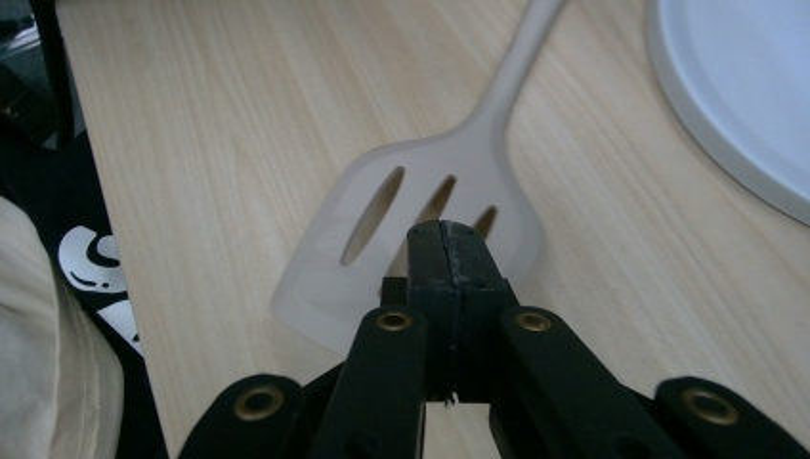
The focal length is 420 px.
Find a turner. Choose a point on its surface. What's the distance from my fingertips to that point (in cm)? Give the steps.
Where the fingertips would meet: at (437, 253), depth ≈ 11.2 cm
Turner: at (442, 176), depth ≈ 16.2 cm
Forward = object depth − fingertip depth = 16.2 − 11.2 = 5.0 cm
Right of the fingertips ≈ 0.6 cm
Down from the fingertips ≈ -2.7 cm
Distance = √(forward² + right² + down²) = √(5.0² + 0.6² + (-2.7)²) = 5.7 cm
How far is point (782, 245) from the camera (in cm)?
16.4
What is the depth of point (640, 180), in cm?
17.6
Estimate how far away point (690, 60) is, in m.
0.18
